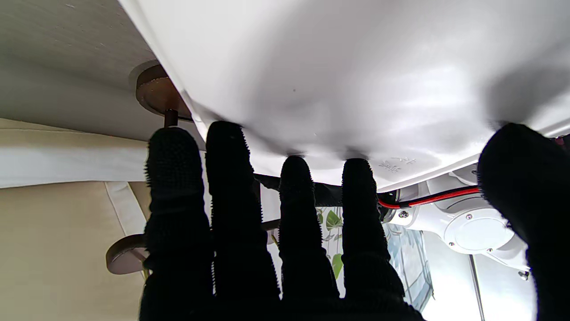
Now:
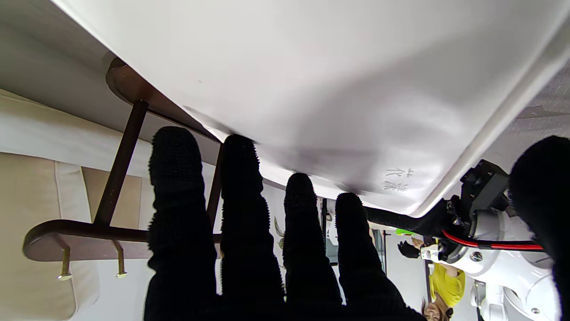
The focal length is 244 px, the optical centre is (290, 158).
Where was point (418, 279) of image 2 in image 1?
hidden
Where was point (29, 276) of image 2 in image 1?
[111, 287]
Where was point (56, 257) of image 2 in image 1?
[136, 268]
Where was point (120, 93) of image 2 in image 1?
[151, 106]
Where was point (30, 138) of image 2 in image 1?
[79, 165]
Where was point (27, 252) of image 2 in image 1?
[111, 269]
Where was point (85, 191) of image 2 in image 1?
[137, 203]
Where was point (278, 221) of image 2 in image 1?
hidden
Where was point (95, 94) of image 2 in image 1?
[126, 112]
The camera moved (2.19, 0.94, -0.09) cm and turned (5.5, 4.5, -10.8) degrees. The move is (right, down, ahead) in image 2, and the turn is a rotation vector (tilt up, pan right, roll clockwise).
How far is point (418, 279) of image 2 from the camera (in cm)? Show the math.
Match in image 1: hidden, so can't triangulate
Depth ≈ 267.8 cm
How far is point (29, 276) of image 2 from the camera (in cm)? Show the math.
Match in image 1: (111, 287)
Lens distortion: too large to triangulate
Depth ≈ 30.8 cm
